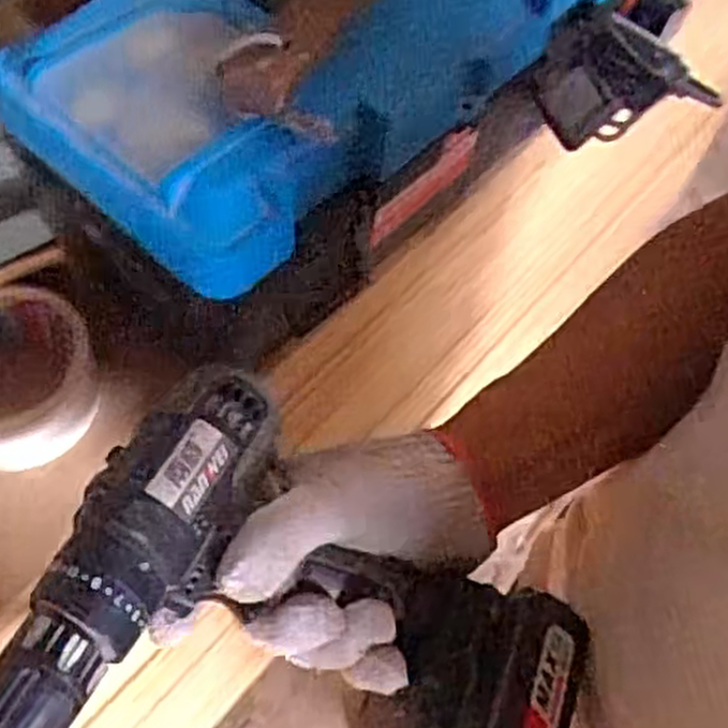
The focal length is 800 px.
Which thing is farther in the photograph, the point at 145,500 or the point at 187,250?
the point at 187,250

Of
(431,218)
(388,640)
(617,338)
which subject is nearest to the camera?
(388,640)

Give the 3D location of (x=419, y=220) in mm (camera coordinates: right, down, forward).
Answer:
(40, -105, 577)

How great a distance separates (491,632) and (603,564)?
0.230ft

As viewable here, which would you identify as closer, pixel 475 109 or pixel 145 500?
pixel 145 500

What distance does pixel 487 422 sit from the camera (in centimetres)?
41.9

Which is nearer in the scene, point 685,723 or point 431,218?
point 685,723

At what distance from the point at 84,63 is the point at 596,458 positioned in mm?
340

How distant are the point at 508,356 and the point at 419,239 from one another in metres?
0.654

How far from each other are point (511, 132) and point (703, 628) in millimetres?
423

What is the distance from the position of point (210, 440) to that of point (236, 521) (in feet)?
0.120

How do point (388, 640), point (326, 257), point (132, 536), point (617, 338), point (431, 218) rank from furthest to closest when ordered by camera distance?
point (431, 218) → point (326, 257) → point (617, 338) → point (388, 640) → point (132, 536)

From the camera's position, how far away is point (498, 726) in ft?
1.197

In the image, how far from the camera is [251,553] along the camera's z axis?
1.114 ft

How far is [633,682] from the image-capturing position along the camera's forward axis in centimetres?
36.9

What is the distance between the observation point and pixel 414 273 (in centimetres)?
65.8

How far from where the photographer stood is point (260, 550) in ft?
1.117

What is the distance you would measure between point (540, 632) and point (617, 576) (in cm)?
4.5

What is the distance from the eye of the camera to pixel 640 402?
1.369 ft

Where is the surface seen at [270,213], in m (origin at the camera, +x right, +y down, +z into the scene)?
(-0.048, -0.076, 0.397)

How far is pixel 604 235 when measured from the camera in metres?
1.269

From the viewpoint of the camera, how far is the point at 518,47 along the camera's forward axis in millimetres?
489

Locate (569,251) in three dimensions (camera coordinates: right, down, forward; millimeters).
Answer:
(307, -172, 1214)
